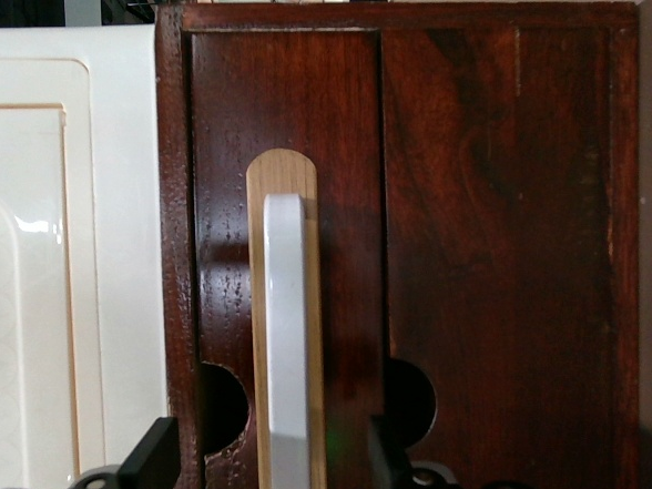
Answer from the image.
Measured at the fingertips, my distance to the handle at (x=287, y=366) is 1 inch.
